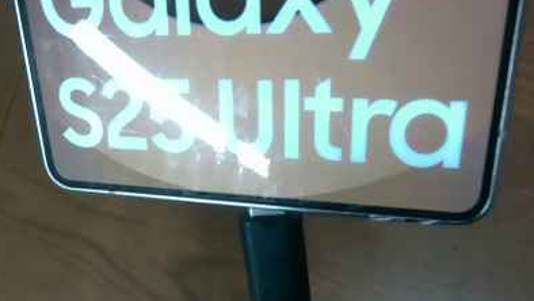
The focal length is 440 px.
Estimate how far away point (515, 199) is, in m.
0.327
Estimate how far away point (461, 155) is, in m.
0.063
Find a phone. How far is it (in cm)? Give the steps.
Pixel: (263, 77)
Edge pixels: (30, 85), (511, 85)
Size in the image = 511 - 30 = 481 px
Real size ~ 7.6 cm
Distance from the camera = focal length * real size / size in the image = 440 * 7.6 / 481 = 7.0 cm
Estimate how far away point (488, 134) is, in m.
0.061
